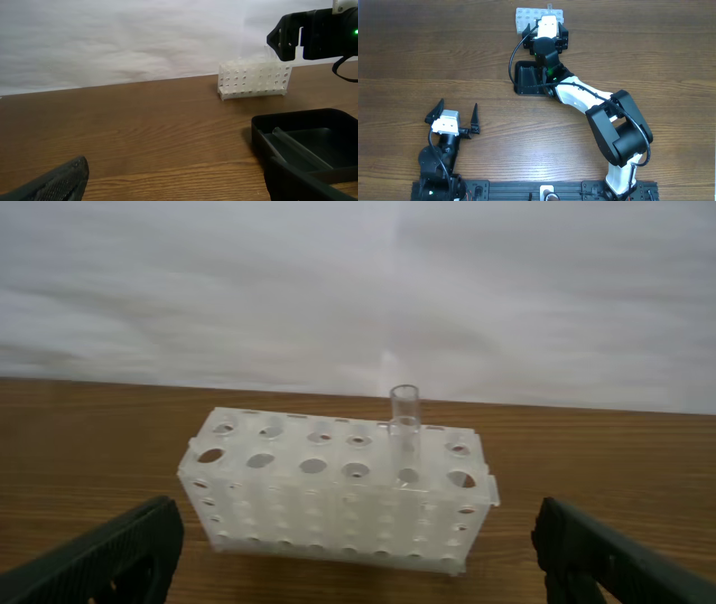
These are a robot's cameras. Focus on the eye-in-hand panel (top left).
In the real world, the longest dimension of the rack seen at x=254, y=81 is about 0.18 m.
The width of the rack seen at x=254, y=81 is 0.10 m.
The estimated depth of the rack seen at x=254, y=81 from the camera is 0.47 m.
